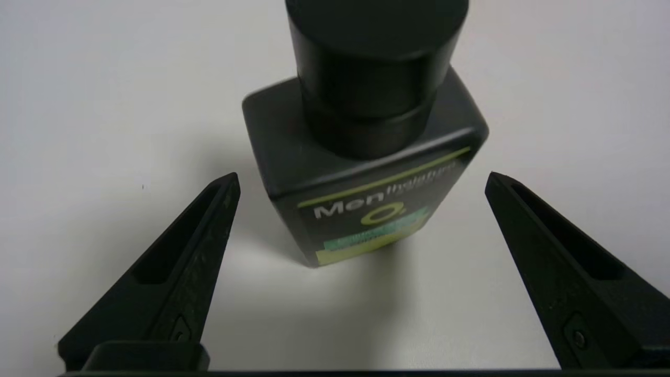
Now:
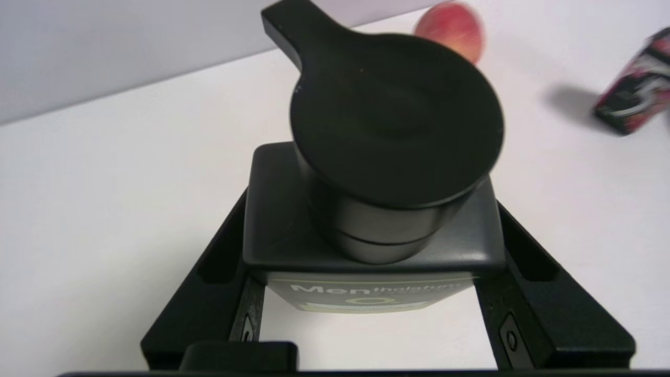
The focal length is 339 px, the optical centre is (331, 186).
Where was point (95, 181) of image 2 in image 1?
out of view
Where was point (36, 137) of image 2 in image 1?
out of view
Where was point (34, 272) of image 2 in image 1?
[74, 16]
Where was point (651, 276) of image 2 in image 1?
out of view
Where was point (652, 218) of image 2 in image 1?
out of view
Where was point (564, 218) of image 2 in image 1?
out of view
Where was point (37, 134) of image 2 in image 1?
out of view
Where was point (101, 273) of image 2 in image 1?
[144, 25]
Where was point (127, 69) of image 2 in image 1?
out of view
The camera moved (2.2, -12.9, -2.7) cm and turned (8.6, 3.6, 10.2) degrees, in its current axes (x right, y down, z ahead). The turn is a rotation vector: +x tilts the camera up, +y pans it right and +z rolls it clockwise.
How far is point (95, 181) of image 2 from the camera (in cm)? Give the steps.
Match in image 1: out of view, so can't triangulate
Depth by eye ≈ 33.4 cm
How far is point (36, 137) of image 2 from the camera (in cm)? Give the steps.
Match in image 1: out of view, so can't triangulate
Depth by eye ≈ 37.2 cm
